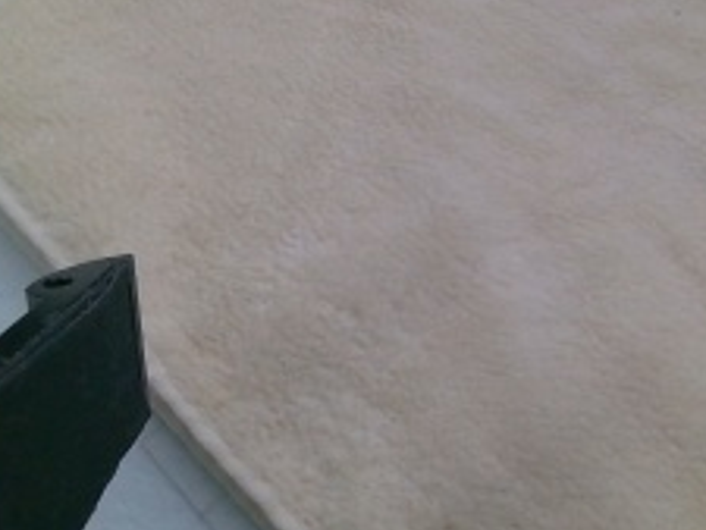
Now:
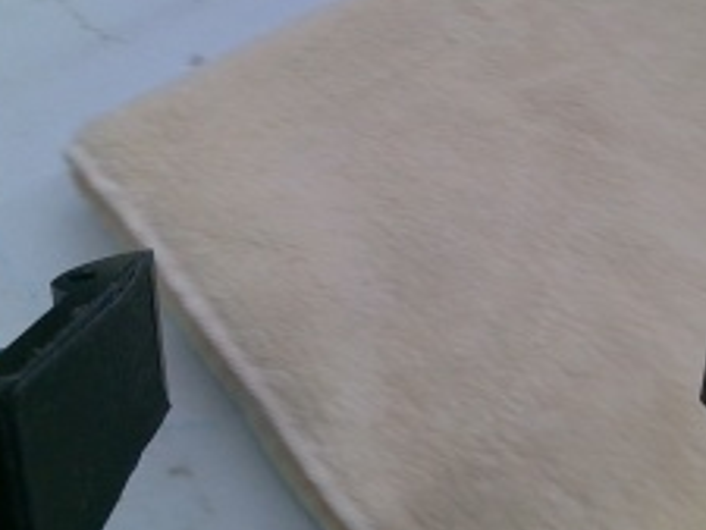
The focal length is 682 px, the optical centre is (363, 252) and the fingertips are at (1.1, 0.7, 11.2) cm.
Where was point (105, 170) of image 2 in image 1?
out of view
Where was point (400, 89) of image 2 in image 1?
out of view
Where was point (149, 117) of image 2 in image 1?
out of view
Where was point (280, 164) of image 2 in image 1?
[76, 54]
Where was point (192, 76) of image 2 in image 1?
out of view
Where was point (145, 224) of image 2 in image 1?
out of view
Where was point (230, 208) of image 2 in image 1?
[22, 92]
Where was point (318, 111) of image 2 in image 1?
[118, 9]
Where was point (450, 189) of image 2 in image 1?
[247, 67]
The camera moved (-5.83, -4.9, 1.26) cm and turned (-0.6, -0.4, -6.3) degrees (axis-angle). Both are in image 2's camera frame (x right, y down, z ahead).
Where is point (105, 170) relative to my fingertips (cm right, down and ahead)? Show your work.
Same point in image 1: out of view, so can't triangulate
Estimated depth ≈ 19.6 cm
Right of the camera = (x - centre x) × depth / focal length = (105 - 363) × 19.6 / 682 = -7.4 cm
Down from the camera = (y - centre y) × depth / focal length = (170 - 252) × 19.6 / 682 = -2.4 cm
Offset = (right, down, depth) - fingertips = (-7.4, -2.4, 19.6) - (1.1, 0.7, 11.2) = (-8.5, -3.1, 8.4) cm
Is that point where the fingertips would close? no
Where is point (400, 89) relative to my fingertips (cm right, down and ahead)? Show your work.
Same point in image 1: out of view, so can't triangulate
Estimated depth ≈ 23.1 cm
Right of the camera = (x - centre x) × depth / focal length = (400 - 363) × 23.1 / 682 = 1.3 cm
Down from the camera = (y - centre y) × depth / focal length = (89 - 252) × 23.1 / 682 = -5.5 cm
Offset = (right, down, depth) - fingertips = (1.3, -5.5, 23.1) - (1.1, 0.7, 11.2) = (0.2, -6.2, 11.9) cm
Is that point where the fingertips would close? no
